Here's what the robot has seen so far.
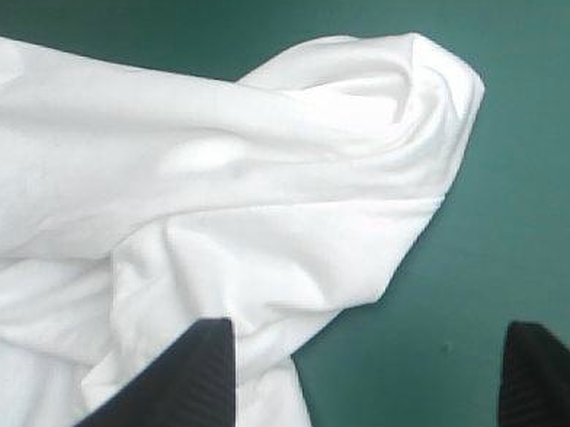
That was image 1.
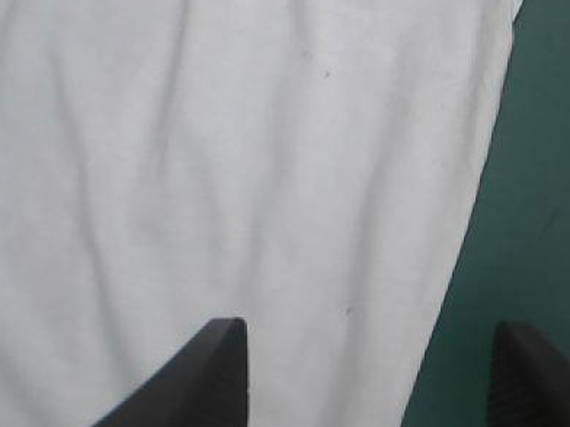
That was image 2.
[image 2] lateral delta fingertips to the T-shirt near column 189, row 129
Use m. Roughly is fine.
Left: 0.08m
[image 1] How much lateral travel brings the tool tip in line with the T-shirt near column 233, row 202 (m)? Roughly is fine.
Left: 0.06m
